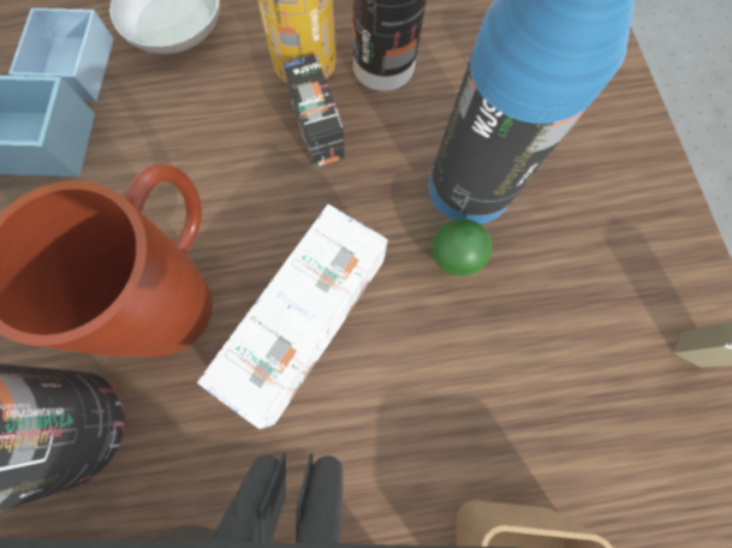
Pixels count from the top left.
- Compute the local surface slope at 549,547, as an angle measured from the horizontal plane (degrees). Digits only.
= 0
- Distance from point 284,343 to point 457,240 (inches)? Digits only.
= 5.0
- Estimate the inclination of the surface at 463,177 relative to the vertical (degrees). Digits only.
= 0
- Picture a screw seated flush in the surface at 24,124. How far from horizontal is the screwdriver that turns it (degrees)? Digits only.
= 90
